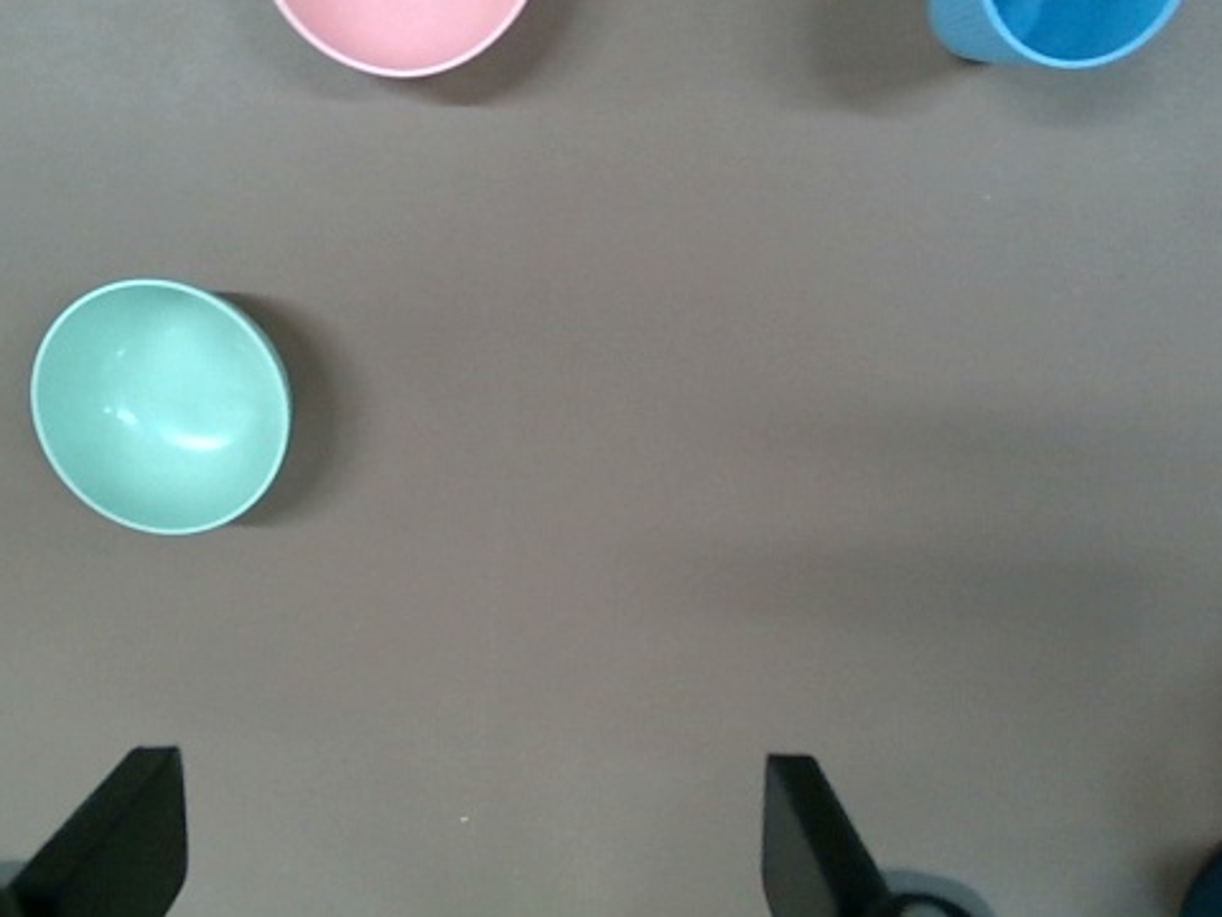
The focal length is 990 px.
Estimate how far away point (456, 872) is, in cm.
62.1
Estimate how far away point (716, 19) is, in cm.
49.3
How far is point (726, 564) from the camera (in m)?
0.56
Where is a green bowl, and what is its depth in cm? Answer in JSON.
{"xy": [161, 388], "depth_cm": 55.1}
